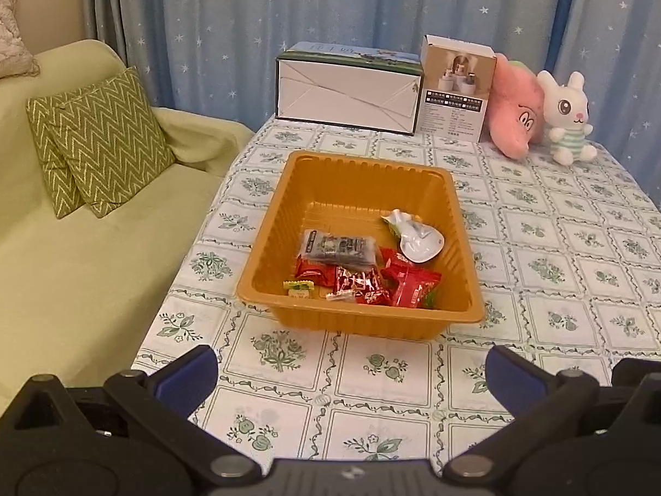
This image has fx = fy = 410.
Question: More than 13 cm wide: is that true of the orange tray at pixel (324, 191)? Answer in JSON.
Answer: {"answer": true}

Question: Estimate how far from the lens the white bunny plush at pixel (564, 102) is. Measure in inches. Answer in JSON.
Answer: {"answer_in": 27.0}

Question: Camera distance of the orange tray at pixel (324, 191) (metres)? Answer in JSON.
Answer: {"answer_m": 0.550}

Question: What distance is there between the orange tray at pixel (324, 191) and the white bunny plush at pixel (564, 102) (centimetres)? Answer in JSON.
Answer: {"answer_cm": 51.4}

